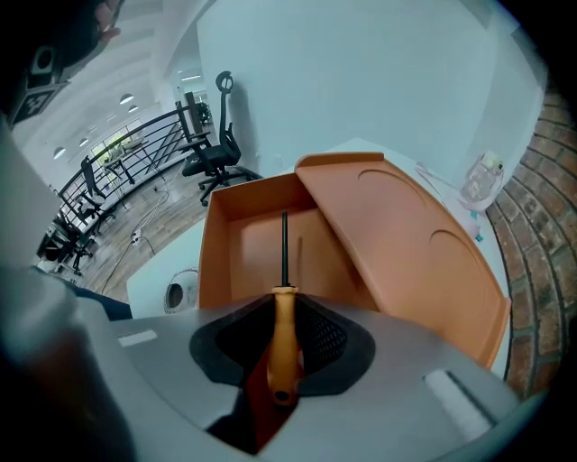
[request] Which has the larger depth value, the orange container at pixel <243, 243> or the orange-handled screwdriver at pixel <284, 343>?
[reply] the orange container
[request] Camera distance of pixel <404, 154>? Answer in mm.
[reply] 463 mm
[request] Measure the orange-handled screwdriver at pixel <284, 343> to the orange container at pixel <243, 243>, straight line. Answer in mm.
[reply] 116 mm
